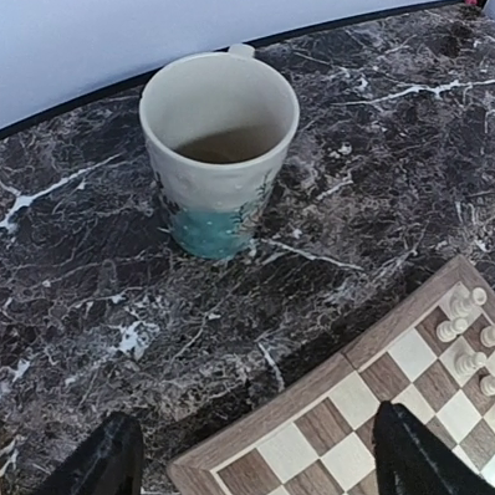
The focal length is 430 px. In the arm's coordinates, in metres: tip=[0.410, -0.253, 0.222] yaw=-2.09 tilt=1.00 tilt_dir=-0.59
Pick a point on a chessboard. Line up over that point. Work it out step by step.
Chessboard: pixel (302, 448)
Going straight down, the gripper lands at: (225, 444)
Error right in the picture ≈ 0.050 m
Error up in the picture ≈ -0.003 m
Picture right, in the arm's axes = (cos(yaw), sin(yaw)) = (cos(-2.09), sin(-2.09)) = (-0.496, -0.868)
Picture up, in the arm's axes = (-sin(yaw), cos(yaw)) = (0.868, -0.496)
Move = error right * picture right + error up * picture up = 0.050 * (-0.496, -0.868) + (-0.003) * (0.868, -0.496) = (-0.027, -0.042) m
New position = tip + move = (0.410, -0.253) + (-0.027, -0.042) = (0.383, -0.295) m
Length of the move = sqrt((-0.027)^2 + (-0.042)^2) = 0.050 m
Lined up already (within 0.02 m)? 0.050 >= 0.02, so no
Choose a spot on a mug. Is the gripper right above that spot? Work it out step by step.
Mug: pixel (217, 112)
Going straight down, the gripper lands at: (225, 444)
Error right in the picture ≈ -0.014 m
Error up in the picture ≈ 0.210 m
Picture right, in the arm's axes = (cos(yaw), sin(yaw)) = (cos(-2.09), sin(-2.09)) = (-0.496, -0.868)
Picture up, in the arm's axes = (-sin(yaw), cos(yaw)) = (0.868, -0.496)
Move = error right * picture right + error up * picture up = -0.014 * (-0.496, -0.868) + 0.210 * (0.868, -0.496) = (0.189, -0.092) m
New position = tip + move = (0.410, -0.253) + (0.189, -0.092) = (0.599, -0.345) m
Length of the move = sqrt(0.189^2 + (-0.092)^2) = 0.210 m
Lined up (within 0.02 m)? 0.210 >= 0.02, so no
